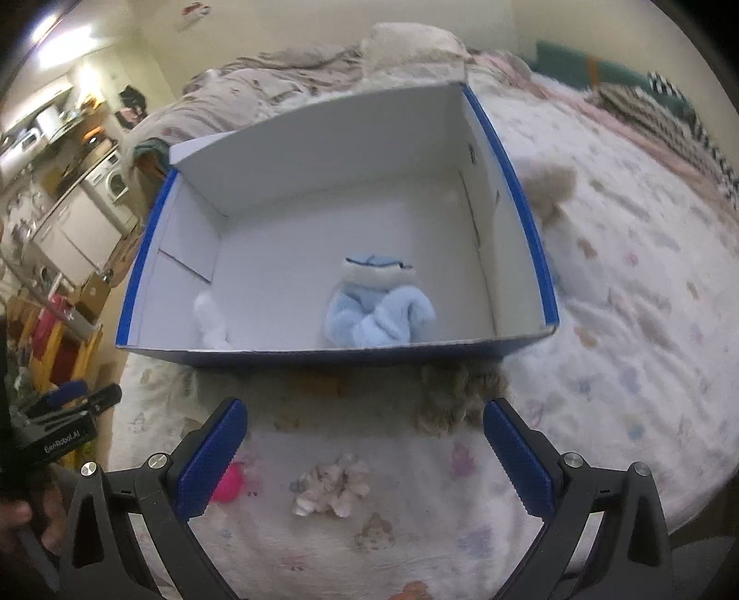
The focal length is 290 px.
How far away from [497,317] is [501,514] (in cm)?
16.0

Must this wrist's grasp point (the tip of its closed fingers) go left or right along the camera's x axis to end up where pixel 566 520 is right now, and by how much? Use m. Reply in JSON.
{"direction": "right", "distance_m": 0.045}

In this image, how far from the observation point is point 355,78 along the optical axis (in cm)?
90.9

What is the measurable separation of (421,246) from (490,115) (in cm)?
52.0

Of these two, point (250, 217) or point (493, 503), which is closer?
point (493, 503)

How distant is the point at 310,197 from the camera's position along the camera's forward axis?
324 millimetres

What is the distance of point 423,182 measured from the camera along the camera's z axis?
292 millimetres

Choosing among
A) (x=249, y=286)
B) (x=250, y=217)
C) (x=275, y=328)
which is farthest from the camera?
(x=250, y=217)

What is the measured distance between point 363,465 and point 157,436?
0.246 metres

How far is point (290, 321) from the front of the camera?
276 mm

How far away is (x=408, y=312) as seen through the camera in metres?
0.194

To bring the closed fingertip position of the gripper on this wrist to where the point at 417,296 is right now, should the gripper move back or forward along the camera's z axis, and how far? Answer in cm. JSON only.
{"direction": "forward", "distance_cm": 6.4}

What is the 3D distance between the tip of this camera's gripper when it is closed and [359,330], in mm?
87

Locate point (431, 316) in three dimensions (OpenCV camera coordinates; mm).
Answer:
(44, -2, 193)

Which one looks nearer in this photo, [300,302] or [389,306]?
[389,306]

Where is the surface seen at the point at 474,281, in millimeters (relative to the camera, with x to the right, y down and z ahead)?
(99, -36, 248)

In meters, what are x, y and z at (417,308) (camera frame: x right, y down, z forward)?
(0.034, -0.008, 0.191)

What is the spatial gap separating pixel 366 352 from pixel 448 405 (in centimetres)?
10.4

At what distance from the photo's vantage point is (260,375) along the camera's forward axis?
261mm

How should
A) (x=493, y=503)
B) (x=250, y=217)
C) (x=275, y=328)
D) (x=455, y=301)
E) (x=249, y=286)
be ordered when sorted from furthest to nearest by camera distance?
(x=250, y=217)
(x=249, y=286)
(x=275, y=328)
(x=455, y=301)
(x=493, y=503)

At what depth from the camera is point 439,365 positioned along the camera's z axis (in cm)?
22.2

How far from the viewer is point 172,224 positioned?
0.830 ft

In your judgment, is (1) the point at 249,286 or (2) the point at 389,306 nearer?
(2) the point at 389,306

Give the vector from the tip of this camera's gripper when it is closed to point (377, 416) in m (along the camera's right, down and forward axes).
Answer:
(0.007, 0.041, 0.090)

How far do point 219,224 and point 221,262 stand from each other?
6.2 cm

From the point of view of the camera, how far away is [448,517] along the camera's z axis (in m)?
0.162
